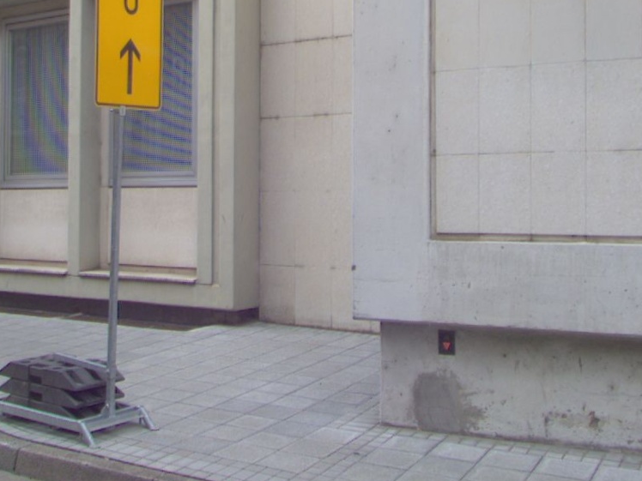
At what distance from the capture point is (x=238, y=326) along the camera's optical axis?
9313 millimetres

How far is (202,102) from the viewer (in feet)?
30.2

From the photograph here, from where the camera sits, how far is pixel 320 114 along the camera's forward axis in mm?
9141

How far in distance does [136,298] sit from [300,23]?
11.7ft

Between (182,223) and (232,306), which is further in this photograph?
(182,223)

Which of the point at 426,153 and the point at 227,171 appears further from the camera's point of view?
the point at 227,171

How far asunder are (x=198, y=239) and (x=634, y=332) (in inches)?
224

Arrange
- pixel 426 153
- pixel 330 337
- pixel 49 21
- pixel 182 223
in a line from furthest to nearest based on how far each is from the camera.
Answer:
1. pixel 49 21
2. pixel 182 223
3. pixel 330 337
4. pixel 426 153

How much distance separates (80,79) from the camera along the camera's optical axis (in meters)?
10.0

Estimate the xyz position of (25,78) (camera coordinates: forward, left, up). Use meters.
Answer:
(11.33, 4.15, 2.18)

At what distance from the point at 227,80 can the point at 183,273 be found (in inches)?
89.1

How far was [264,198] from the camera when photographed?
31.2ft

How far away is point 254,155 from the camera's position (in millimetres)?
9369

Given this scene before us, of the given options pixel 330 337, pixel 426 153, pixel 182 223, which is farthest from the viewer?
pixel 182 223

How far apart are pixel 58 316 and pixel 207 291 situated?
2055 mm

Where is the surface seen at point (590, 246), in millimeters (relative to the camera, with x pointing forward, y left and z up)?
(5065, -1535, -26)

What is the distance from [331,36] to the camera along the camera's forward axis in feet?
29.6

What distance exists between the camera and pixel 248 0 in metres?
9.14

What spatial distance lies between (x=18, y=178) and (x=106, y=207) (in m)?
1.60

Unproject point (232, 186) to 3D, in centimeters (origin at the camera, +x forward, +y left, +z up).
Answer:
(909, 97, 56)

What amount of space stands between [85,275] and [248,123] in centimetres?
275

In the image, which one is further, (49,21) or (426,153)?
(49,21)

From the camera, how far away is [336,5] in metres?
9.00
